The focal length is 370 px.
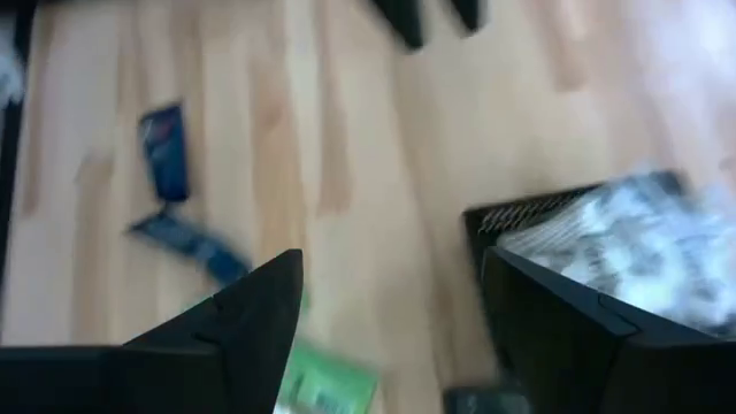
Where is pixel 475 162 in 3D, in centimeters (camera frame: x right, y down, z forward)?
(9.3, -3.6, 31.9)

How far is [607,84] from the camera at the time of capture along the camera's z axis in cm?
32.7

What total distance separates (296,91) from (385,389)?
0.27 m

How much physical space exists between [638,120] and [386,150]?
0.22 m

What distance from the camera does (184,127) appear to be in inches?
13.65

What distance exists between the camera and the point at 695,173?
30.4 centimetres

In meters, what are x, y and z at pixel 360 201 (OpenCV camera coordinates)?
(-0.005, -0.003, 0.319)

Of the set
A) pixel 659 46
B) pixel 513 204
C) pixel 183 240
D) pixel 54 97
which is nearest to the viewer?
pixel 513 204

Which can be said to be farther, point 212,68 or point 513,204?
point 212,68

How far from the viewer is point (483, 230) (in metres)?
0.28

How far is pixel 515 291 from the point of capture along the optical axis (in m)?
0.09

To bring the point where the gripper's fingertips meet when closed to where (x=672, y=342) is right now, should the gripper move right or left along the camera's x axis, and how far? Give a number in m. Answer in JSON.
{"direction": "right", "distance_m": 0.037}

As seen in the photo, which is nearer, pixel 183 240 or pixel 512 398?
pixel 512 398

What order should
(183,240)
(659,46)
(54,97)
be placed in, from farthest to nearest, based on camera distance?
(54,97) → (659,46) → (183,240)

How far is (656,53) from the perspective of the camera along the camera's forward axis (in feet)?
1.08

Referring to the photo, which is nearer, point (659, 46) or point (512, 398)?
point (512, 398)

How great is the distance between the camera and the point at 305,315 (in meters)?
0.30

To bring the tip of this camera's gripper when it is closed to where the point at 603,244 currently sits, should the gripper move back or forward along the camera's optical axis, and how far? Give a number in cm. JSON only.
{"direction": "forward", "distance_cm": 13.1}

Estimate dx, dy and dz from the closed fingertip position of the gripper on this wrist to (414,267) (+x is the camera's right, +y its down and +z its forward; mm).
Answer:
(28, 32, 194)

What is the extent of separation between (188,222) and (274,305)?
0.26 m

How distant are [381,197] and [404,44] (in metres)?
0.16

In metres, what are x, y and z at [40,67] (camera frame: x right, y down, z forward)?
(-0.329, -0.139, 0.375)

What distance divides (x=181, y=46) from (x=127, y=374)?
0.41 m

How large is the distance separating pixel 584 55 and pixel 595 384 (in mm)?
353

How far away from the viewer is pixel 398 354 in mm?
288

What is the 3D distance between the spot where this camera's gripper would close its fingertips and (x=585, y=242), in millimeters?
187

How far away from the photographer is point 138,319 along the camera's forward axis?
0.31 metres
